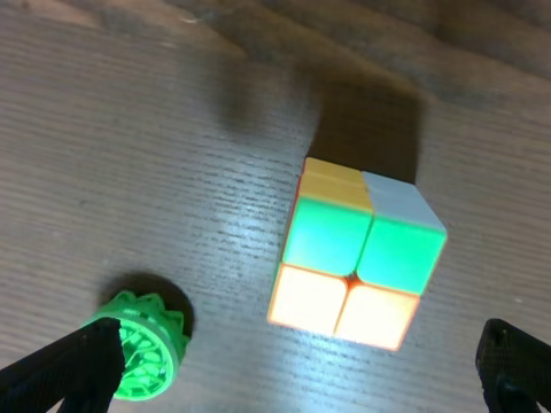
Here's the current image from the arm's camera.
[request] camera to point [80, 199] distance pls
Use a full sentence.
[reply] Point [80, 199] sits 17.8 centimetres from the camera.
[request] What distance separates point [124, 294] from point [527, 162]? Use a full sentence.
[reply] The actual distance between point [124, 294] and point [527, 162] is close to 19.6 centimetres.
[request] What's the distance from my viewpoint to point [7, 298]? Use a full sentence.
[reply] From where the picture was taken, point [7, 298] is about 20.4 centimetres away.
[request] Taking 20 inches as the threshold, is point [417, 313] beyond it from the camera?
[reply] Nope.
